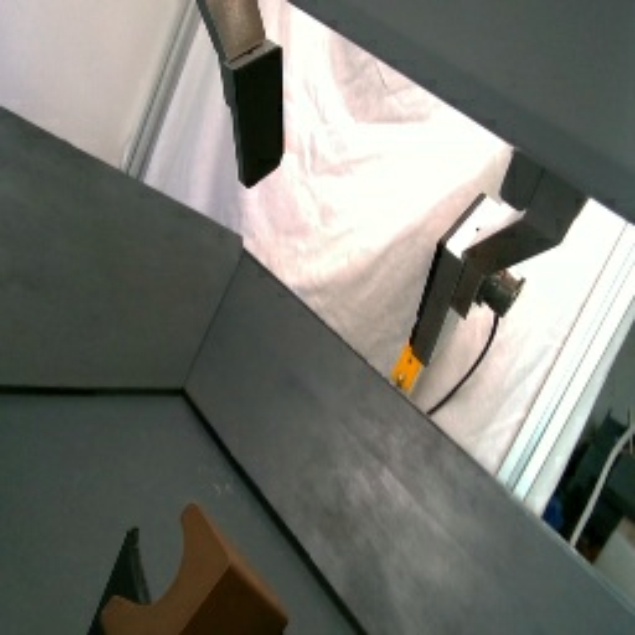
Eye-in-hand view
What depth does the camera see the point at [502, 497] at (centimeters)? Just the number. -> 44.1
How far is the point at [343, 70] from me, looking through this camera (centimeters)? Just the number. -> 73.4
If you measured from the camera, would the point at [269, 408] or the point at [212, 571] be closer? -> point at [212, 571]
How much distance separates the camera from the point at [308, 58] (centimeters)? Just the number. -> 77.2
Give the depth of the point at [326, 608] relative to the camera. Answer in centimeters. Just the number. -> 37.8
